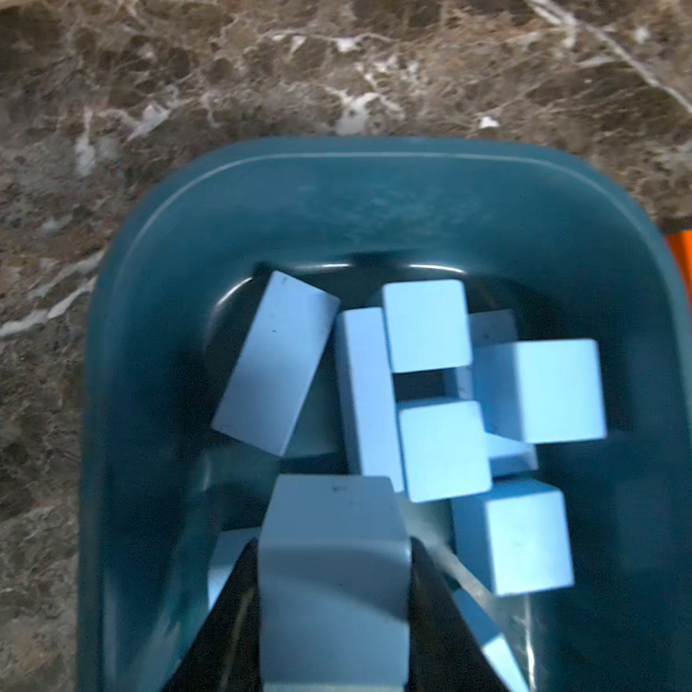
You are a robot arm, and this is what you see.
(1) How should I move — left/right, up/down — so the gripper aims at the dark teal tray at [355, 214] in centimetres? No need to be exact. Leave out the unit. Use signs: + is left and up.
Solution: -1, +6
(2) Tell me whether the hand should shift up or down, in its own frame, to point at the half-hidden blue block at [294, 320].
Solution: up
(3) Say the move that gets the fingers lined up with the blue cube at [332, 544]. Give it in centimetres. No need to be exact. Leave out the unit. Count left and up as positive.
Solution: +0, +2
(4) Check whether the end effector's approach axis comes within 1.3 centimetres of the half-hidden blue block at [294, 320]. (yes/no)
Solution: no
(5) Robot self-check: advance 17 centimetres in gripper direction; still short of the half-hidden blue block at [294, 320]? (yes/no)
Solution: no
